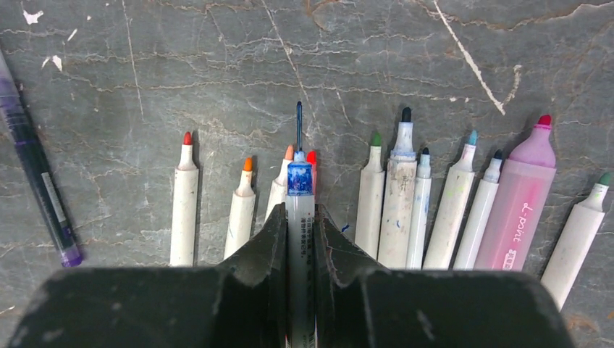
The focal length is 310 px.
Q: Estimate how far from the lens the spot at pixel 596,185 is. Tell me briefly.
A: Looks like 16.4 centimeters.
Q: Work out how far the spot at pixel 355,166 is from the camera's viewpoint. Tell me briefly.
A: 17.2 centimeters from the camera.
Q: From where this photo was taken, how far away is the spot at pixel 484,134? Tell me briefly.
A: Roughly 16.5 centimeters from the viewpoint.
